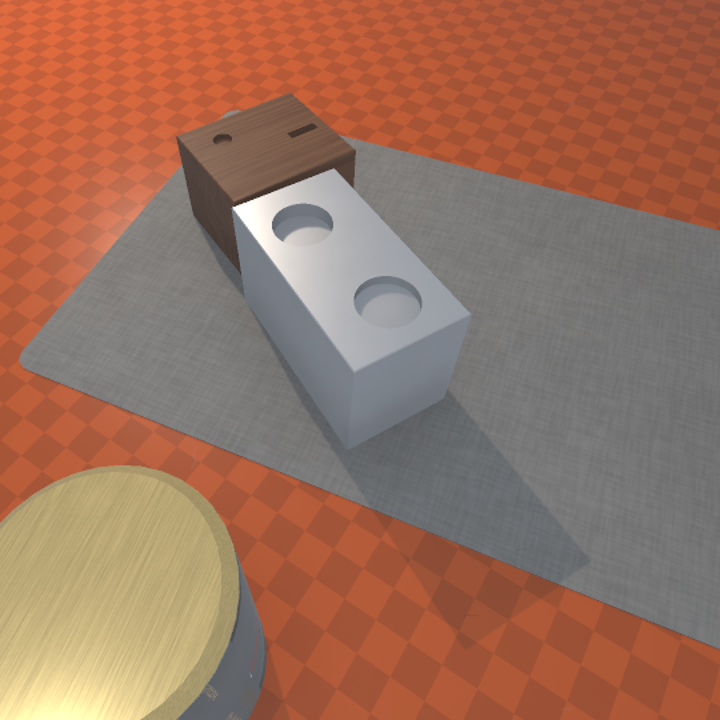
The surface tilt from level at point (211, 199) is 90°.
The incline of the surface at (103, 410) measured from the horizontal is 1°.
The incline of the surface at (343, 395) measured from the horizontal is 90°.
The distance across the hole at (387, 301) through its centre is 0.029 m.
